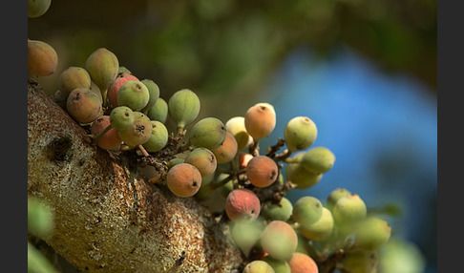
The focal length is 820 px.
- The green fig at 102,69 closer than 40 centimetres to the lens?
- No.
- So how far away from us is point 353,202 in this picture? (in cm) No need to be exact. Tell me briefly.
- Roughly 69 centimetres from the viewpoint.
- Measure the green fig at 102,69 to point 246,200, straight line. (in cm) No need to be exact. Tell me briefly.
- It's about 15 centimetres.
- I want to know how far point 246,200 is from the camera. (in cm) No need to be exact. Tell me briefly.
- 63 centimetres, roughly.
- what is distance of point 344,227 to the camera
(in cm) No need to be exact. Tell me briefly.
- The depth is 70 centimetres.
